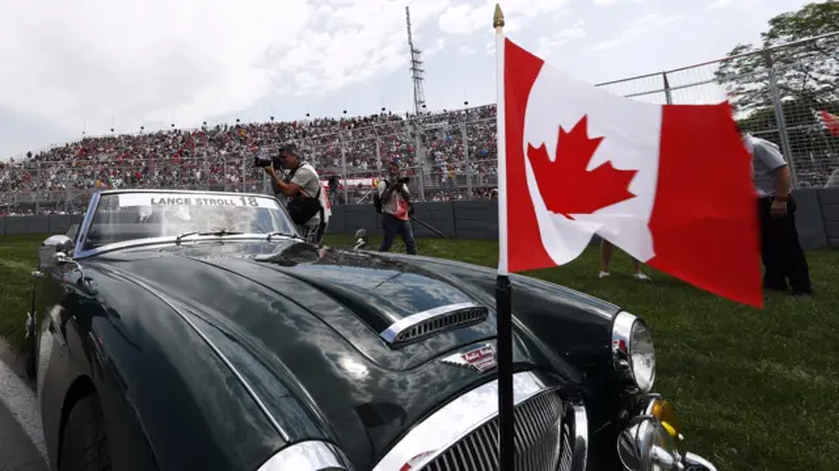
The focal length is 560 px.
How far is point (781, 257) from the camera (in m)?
4.788
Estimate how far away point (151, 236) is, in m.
3.068
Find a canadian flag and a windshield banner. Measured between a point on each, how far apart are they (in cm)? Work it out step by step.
Canadian flag: pixel (622, 179), depth ≈ 165.0 cm
Windshield banner: pixel (195, 200), depth ≈ 338.9 cm
Gap in the image plane ≈ 194.6 cm
Depth gap = 338.9 − 165.0 = 173.9 cm
Straight-line distance = √(gap in the image plane² + depth gap²) = √(194.6² + 173.9²) = 261.0 cm
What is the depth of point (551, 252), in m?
1.644
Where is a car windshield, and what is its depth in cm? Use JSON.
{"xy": [182, 215], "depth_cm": 323.9}
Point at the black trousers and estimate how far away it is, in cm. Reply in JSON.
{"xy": [783, 251], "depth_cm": 478.0}
